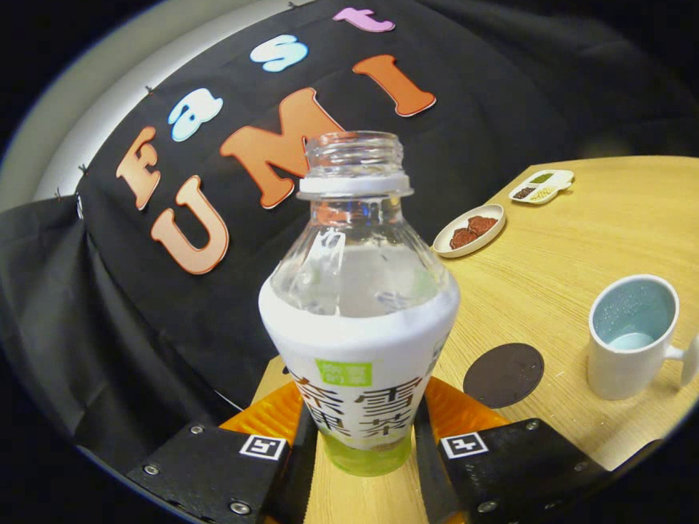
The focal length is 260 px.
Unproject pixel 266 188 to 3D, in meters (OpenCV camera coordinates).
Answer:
(-0.242, -0.239, 0.704)

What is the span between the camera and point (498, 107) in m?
0.659

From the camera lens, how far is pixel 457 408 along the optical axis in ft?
0.291

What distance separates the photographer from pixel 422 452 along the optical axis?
0.211 feet

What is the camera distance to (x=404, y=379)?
6.8 centimetres

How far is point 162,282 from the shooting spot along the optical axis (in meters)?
0.749

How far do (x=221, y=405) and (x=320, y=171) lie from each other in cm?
105.7

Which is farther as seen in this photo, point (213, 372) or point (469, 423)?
point (213, 372)

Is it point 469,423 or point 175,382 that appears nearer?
point 469,423

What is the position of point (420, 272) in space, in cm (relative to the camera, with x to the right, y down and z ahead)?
(1.9, 0.3, 6.9)

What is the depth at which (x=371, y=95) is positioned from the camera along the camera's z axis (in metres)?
0.657

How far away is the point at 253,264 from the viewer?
746mm

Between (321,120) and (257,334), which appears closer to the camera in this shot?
(321,120)

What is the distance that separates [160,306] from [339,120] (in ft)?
3.072

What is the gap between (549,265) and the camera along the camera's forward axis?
1.037 ft

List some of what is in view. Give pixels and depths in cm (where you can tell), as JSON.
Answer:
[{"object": "white divided tray", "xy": [542, 186], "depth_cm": 50.5}, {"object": "small oval dish", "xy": [469, 230], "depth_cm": 56.7}, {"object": "dark round coaster", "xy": [502, 374], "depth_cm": 22.4}, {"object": "white cup", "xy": [636, 337]}, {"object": "uncapped clear bottle", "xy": [359, 317]}, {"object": "wooden table", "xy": [607, 229]}]

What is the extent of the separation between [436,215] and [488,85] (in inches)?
25.17

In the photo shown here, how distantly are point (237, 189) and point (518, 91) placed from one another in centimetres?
110.1
